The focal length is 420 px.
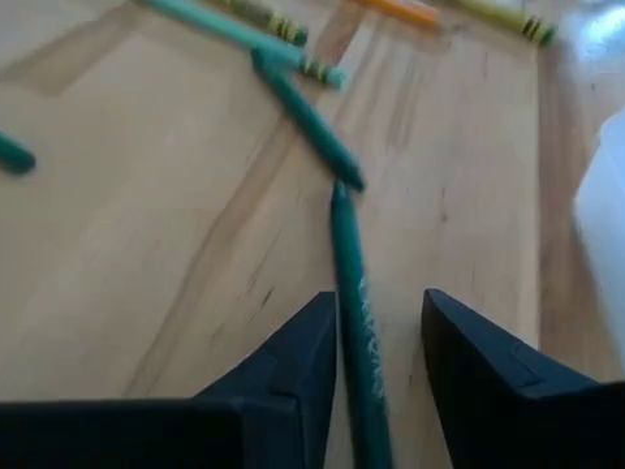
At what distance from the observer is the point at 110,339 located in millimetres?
111

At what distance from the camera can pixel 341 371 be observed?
106mm

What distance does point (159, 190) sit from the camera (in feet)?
0.469

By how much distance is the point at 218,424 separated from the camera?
0.117 ft

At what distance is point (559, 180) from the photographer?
0.154 meters

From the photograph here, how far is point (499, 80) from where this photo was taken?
0.640 ft

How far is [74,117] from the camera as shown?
0.164m

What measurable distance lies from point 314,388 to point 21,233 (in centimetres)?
10.9

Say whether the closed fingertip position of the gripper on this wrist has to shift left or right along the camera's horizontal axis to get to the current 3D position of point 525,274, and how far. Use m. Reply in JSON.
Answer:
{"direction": "right", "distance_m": 0.050}

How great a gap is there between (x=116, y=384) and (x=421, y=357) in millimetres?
76

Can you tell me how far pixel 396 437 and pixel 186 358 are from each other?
55 millimetres

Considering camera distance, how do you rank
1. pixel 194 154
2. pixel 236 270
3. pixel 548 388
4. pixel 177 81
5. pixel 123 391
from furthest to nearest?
1. pixel 177 81
2. pixel 194 154
3. pixel 236 270
4. pixel 123 391
5. pixel 548 388

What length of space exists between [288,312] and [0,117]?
0.135 meters

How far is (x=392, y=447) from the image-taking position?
0.096m

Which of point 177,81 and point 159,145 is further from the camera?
point 177,81

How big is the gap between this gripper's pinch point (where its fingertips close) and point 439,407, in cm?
2.9

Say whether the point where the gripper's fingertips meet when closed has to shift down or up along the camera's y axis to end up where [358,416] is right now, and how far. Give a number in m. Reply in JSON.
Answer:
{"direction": "down", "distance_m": 0.023}

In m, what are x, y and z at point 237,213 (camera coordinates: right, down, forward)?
(-0.024, -0.007, 0.138)

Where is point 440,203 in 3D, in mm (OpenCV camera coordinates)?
(44, -11, 144)

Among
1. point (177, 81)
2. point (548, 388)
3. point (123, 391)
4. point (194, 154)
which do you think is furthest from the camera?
point (177, 81)

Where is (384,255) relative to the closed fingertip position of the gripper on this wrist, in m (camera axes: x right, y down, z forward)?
(0.006, -0.012, 0.021)

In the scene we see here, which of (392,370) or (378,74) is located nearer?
(392,370)

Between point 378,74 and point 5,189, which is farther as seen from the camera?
point 378,74

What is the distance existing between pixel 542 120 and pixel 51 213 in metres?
0.190

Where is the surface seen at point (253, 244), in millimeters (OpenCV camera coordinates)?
(-18, 3, 131)

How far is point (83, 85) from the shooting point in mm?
177

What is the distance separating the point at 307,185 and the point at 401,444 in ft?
0.281
